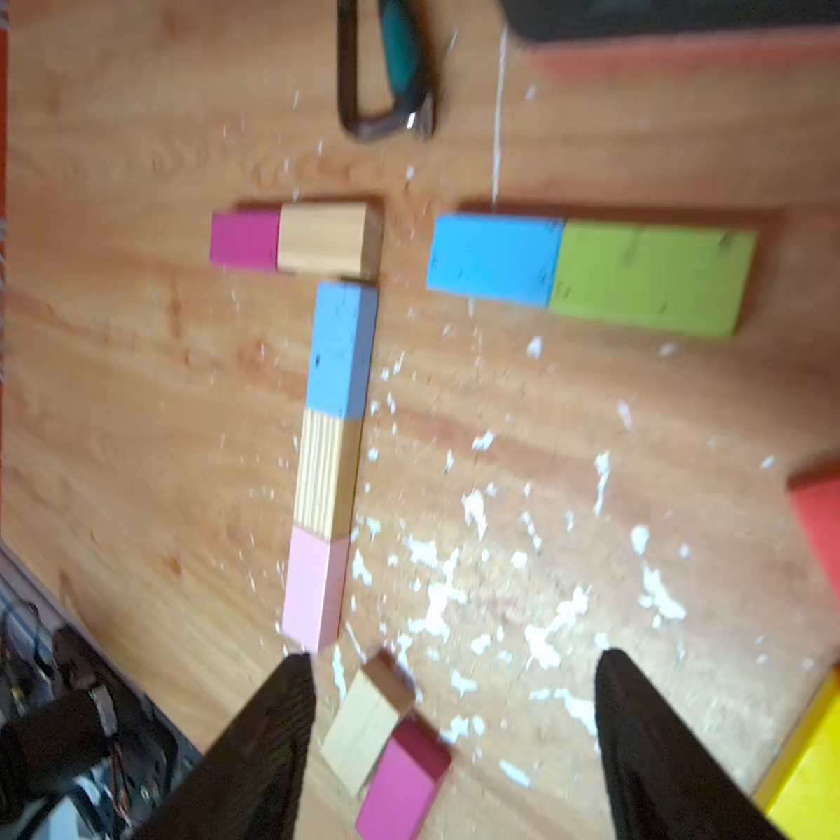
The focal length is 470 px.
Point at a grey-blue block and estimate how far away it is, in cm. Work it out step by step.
Pixel: (347, 302)
Edge pixels: (312, 347), (371, 354)
Apparent size = sqrt((371 - 312)^2 + (354 - 347)^2) = 59 px
Real size: about 3.1 cm
Depth = focal length * real size / apparent size = 470 * 3.1 / 59 = 24.7 cm
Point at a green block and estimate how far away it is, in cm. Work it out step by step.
Pixel: (641, 275)
Edge pixels: (559, 258), (745, 286)
Apparent size = sqrt((745 - 559)^2 + (286 - 258)^2) = 188 px
Real size: about 6.1 cm
Depth = focal length * real size / apparent size = 470 * 6.1 / 188 = 15.2 cm
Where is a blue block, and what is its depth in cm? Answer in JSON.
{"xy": [496, 255], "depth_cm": 18.9}
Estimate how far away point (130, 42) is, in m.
0.349
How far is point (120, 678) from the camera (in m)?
0.404
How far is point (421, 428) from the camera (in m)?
0.229
